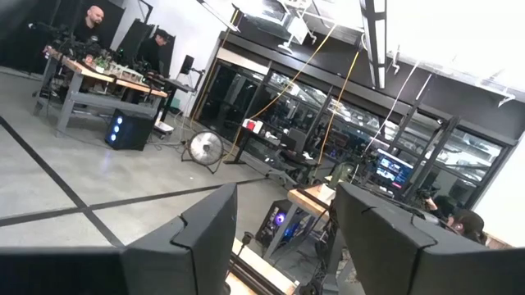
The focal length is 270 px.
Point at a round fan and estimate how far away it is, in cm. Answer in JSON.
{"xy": [205, 144], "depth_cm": 433.9}
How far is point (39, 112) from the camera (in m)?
3.512
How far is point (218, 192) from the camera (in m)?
0.093
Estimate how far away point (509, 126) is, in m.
3.860
